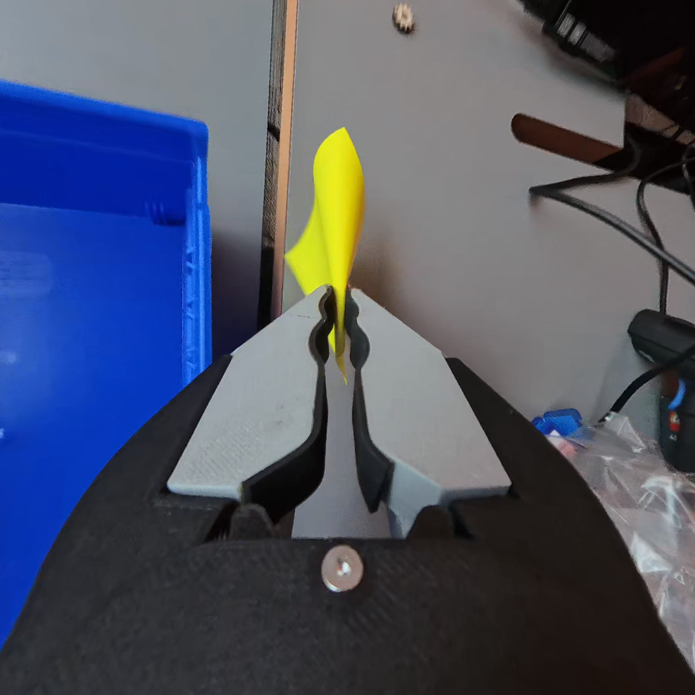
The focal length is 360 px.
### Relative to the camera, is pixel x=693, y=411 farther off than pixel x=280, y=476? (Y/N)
Y

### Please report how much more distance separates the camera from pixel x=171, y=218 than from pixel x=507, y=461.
14.4 centimeters

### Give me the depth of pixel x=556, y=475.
7.0 centimeters

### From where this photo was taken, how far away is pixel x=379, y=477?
7.3 centimeters

